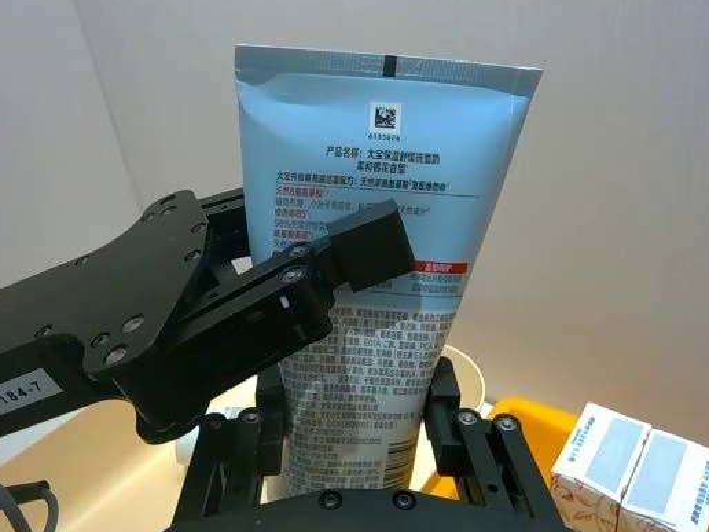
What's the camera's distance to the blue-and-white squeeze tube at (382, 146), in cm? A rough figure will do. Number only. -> 13
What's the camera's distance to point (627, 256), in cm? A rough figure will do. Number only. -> 35
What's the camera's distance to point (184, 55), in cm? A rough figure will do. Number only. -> 54
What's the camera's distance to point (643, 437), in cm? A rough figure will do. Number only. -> 31
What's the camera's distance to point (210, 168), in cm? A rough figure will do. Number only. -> 61
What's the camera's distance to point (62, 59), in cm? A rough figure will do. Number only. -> 63
